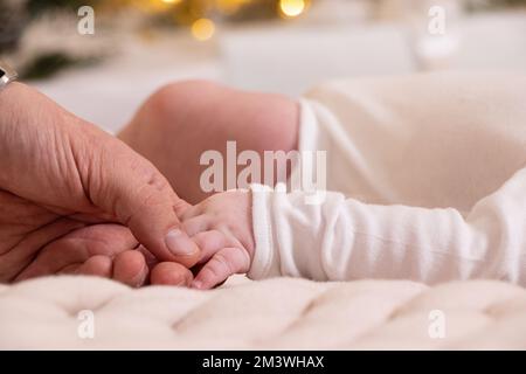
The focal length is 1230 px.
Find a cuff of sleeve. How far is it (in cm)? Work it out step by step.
Pixel: (263, 235)
Opposite edges: (261, 185), (264, 277)
Size in the image = √((264 − 261)² + (277 − 185)²) = 92 px
Actual size ≈ 5.0 cm
Distance from the camera = focal length × actual size ÷ size in the image = 1230 × 5.0 ÷ 92 = 66.8 cm
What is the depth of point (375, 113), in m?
0.81
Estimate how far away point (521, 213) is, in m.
0.66
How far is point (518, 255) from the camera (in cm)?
64.4
